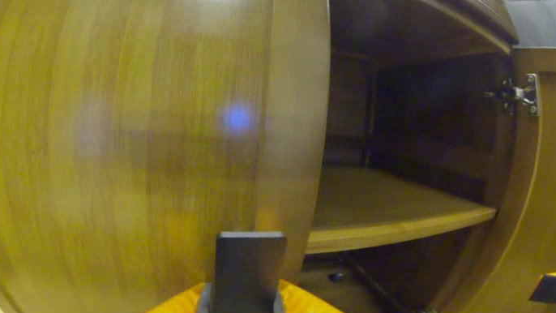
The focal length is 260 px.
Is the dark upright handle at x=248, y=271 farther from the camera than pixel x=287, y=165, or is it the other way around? Pixel x=287, y=165.
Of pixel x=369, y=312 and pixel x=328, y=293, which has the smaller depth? Pixel x=369, y=312.
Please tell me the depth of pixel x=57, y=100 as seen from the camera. 10.7cm.
